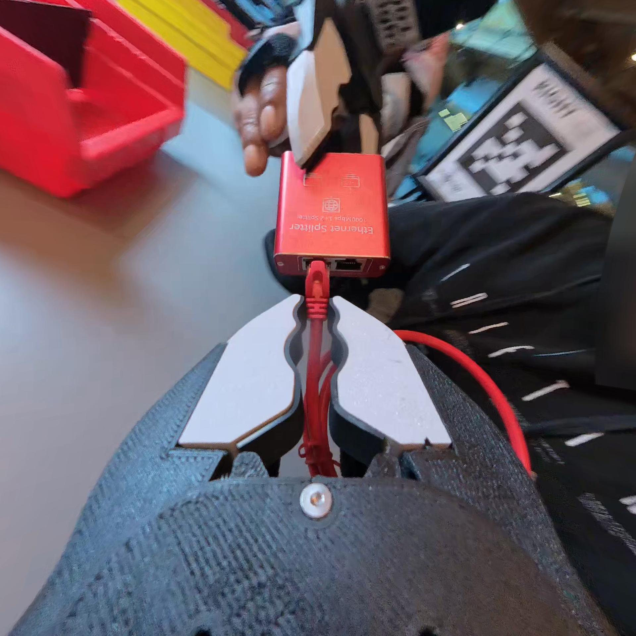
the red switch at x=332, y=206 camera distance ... 14cm
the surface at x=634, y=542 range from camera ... 18cm
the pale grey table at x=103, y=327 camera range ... 19cm
